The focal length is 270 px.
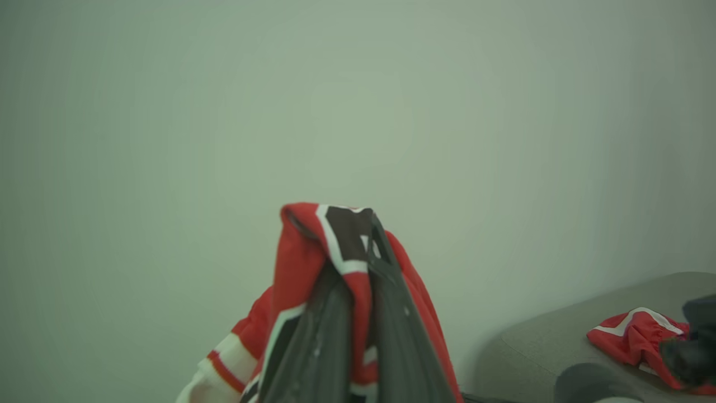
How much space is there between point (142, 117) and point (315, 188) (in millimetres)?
310

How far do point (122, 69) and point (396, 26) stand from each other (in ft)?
1.622

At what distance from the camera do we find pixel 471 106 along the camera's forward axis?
61.0 centimetres

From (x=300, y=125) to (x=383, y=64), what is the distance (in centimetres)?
21.3

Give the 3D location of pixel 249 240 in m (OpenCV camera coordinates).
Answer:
(-0.205, 0.049, 0.502)

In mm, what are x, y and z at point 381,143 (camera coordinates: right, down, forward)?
(47, -151, 565)

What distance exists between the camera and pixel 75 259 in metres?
0.412

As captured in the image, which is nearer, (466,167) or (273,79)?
(273,79)

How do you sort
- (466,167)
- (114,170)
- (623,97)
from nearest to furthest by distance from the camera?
(114,170) < (466,167) < (623,97)

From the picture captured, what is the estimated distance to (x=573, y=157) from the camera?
28.45 inches

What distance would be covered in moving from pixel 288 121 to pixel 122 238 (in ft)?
1.134

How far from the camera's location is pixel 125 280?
43.8 centimetres

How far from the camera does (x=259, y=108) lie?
483 mm

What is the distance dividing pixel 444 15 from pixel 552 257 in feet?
2.252

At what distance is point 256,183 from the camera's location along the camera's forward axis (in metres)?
0.498

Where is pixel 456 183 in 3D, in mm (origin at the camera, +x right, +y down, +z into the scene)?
(228, -73, 633)

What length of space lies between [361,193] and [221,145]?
276mm

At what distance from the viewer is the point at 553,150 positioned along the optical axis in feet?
2.300

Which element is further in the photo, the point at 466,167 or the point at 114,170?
the point at 466,167

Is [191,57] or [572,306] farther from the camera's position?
[572,306]

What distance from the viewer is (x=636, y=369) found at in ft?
1.452

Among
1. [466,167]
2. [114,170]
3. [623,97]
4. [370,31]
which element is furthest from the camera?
[623,97]

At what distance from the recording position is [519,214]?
700 mm
